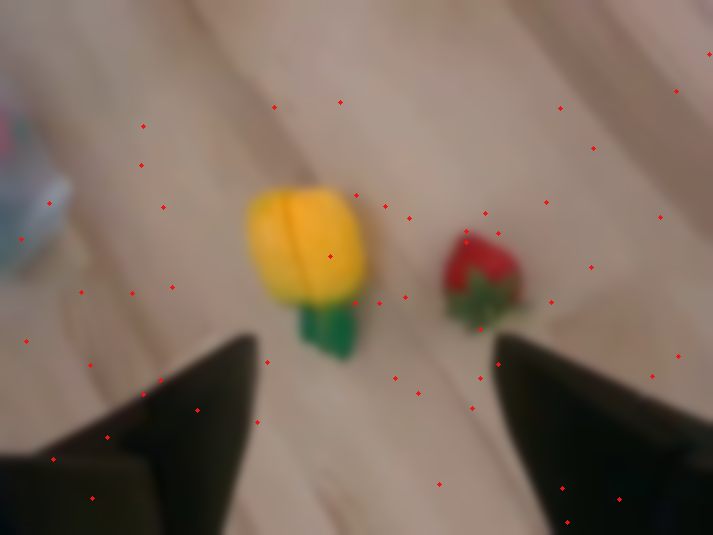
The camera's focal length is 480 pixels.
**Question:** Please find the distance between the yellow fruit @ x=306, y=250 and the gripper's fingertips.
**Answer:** 9.1 centimetres

